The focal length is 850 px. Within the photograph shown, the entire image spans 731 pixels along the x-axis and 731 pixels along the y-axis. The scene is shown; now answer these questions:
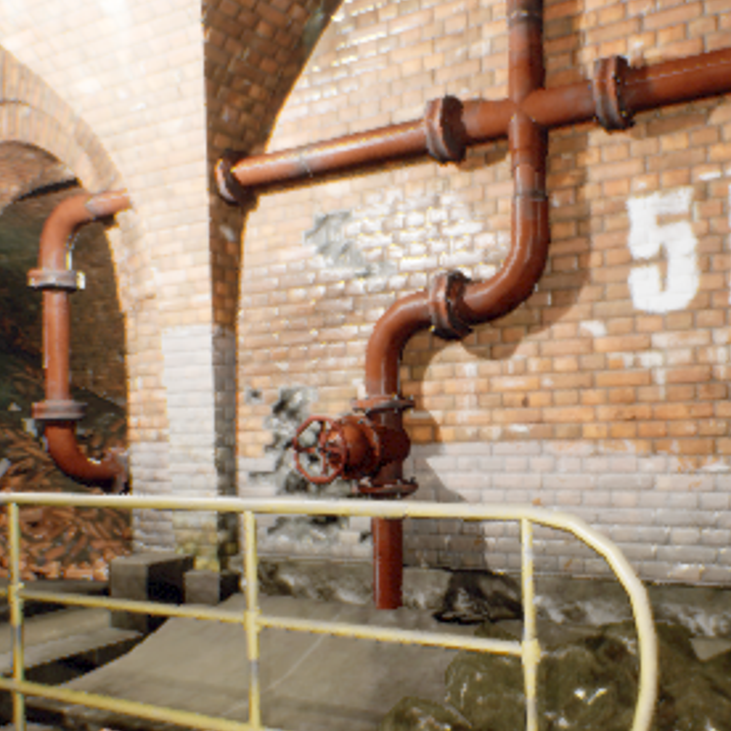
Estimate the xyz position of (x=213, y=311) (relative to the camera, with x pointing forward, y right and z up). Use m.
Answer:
(5.83, -0.96, 0.33)

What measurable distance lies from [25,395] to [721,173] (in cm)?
1183

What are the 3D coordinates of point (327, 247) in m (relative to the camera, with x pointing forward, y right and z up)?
(5.56, -0.21, 0.73)

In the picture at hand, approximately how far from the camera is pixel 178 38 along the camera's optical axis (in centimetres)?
540

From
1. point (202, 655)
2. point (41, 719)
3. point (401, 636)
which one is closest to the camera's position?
point (401, 636)

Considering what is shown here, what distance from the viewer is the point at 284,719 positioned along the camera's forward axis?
4120 millimetres

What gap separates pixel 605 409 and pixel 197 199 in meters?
3.03

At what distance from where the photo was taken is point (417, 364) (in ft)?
16.8

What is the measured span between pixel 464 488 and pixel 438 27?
272 centimetres

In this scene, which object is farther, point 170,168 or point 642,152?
point 170,168

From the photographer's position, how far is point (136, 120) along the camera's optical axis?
5.90 meters

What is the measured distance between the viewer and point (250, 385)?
5.89 m

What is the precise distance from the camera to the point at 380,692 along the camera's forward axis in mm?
4252

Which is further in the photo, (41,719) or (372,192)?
(372,192)

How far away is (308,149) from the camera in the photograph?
18.0ft

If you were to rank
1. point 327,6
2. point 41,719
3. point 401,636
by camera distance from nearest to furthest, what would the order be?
point 401,636 < point 41,719 < point 327,6

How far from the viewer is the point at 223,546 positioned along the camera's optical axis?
228 inches

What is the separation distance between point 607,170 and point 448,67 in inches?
48.1

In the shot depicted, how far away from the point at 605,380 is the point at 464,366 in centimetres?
86

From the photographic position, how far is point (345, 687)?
4.38m

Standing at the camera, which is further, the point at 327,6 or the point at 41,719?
the point at 327,6

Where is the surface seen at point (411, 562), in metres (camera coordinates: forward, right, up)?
(5.07, 0.30, -1.21)

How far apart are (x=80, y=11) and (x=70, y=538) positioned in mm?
7535
